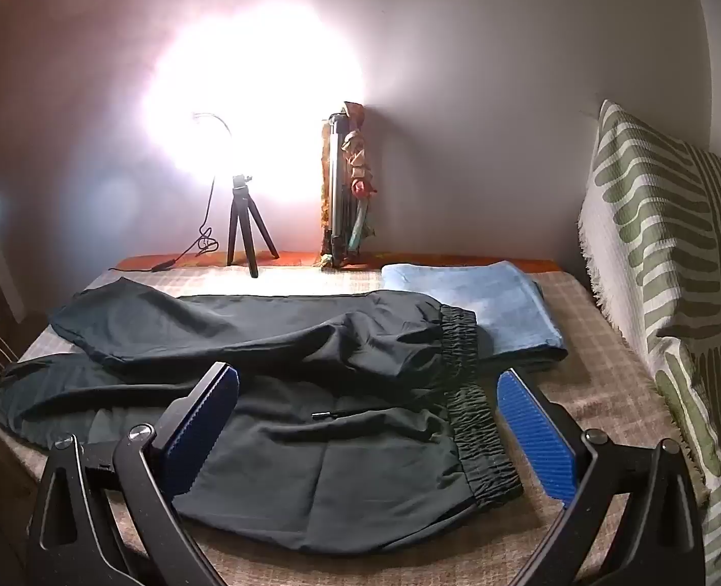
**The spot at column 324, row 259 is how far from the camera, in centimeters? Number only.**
62.4

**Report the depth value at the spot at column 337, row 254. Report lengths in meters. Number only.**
0.616

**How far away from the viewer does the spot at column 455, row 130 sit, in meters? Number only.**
0.535

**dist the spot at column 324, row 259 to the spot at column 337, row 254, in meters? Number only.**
0.029

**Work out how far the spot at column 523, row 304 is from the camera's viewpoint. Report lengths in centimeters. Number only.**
44.1

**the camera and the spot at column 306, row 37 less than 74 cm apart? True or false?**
true

